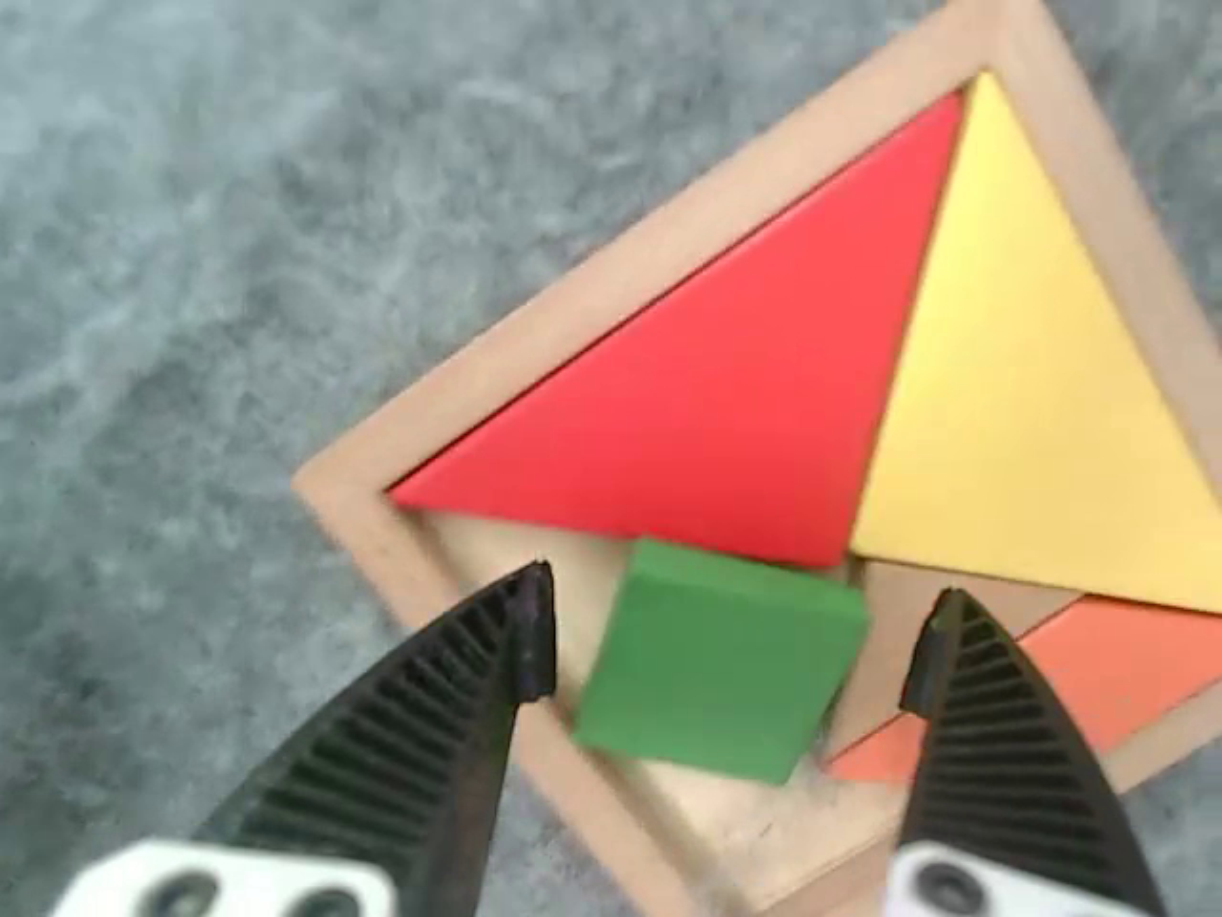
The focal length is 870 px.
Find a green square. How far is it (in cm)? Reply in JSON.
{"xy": [724, 660], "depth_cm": 12.8}
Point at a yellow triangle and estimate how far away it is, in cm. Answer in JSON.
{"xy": [1022, 423], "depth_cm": 12.9}
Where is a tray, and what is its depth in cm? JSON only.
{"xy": [648, 260], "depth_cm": 12.3}
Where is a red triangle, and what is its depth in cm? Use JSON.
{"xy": [707, 411], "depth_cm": 12.7}
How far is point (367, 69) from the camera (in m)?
0.125
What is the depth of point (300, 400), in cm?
13.5
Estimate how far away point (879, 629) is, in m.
0.136
